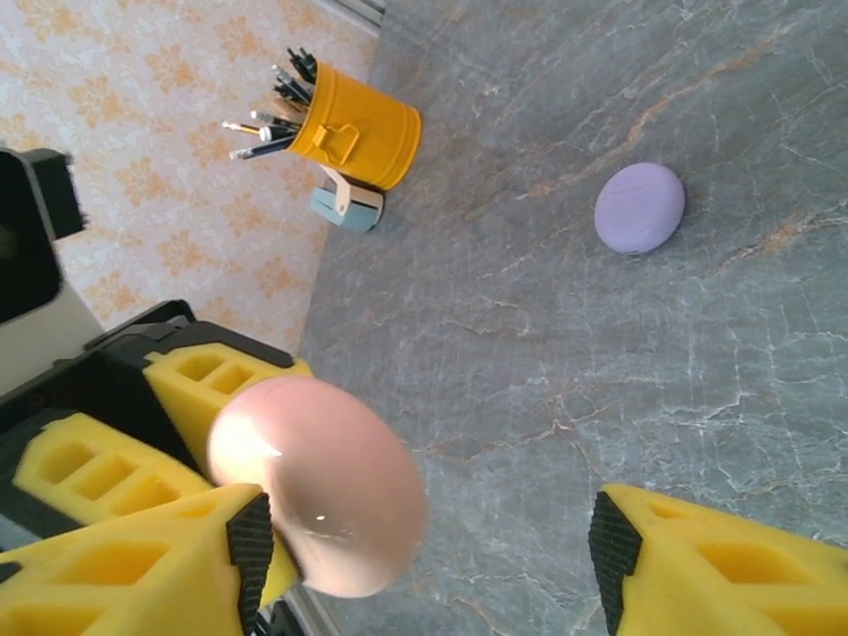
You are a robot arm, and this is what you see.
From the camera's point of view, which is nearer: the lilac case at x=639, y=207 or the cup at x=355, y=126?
the lilac case
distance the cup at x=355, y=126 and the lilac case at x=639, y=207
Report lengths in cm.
approximately 30.6 cm
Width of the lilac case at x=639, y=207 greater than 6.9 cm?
no
